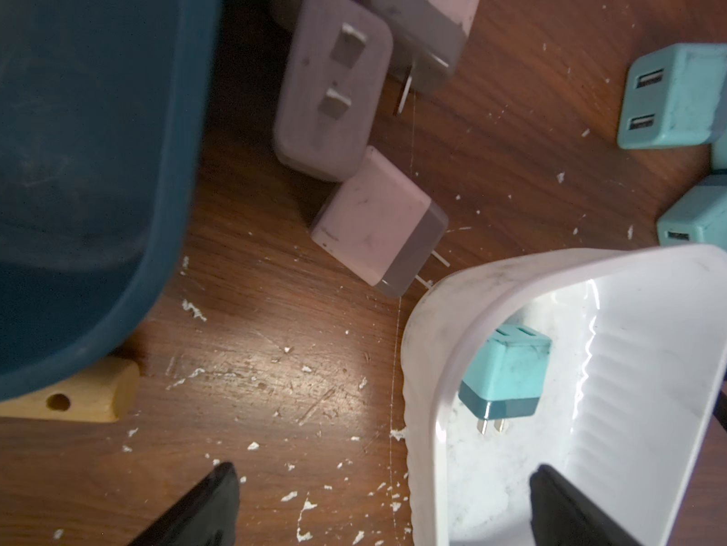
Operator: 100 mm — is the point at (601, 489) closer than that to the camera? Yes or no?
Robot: no
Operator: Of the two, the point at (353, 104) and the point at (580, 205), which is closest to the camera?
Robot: the point at (353, 104)
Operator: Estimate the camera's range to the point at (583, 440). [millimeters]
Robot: 216 mm
